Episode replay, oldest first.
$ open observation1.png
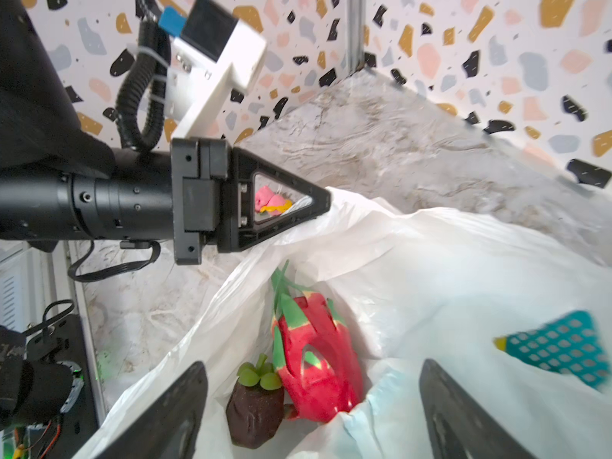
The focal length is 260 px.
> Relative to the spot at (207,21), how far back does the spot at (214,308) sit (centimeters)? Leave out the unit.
3.1
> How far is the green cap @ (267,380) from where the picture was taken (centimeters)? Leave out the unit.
25.2
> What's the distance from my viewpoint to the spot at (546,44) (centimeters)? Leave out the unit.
35.5
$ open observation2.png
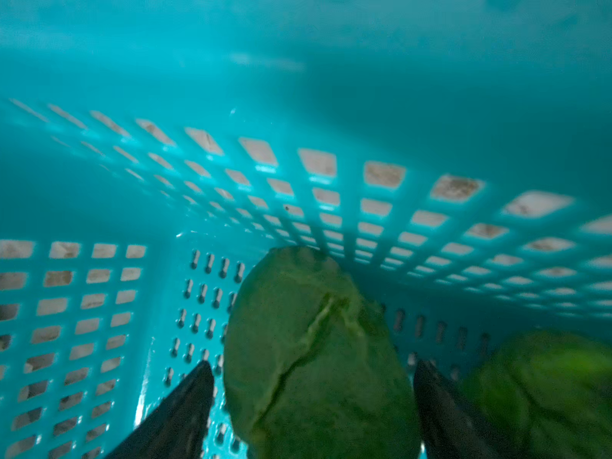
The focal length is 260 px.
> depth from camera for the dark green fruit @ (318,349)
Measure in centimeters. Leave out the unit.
8.2
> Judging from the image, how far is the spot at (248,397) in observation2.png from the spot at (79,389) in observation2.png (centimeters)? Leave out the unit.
9.5
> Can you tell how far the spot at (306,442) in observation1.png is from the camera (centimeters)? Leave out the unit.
20.5
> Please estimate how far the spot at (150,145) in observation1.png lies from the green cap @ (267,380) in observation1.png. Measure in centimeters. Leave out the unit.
21.5
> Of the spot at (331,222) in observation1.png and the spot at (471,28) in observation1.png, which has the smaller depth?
spot at (331,222) in observation1.png
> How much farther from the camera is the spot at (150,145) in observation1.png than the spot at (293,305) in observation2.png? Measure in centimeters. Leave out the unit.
7.0
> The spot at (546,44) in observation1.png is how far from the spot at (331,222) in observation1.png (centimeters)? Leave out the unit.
43.6
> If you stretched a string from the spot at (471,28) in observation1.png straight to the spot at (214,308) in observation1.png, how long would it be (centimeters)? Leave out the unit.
56.2
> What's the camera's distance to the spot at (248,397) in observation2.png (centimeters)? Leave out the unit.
8.2
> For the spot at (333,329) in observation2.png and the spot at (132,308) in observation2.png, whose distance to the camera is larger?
spot at (132,308) in observation2.png
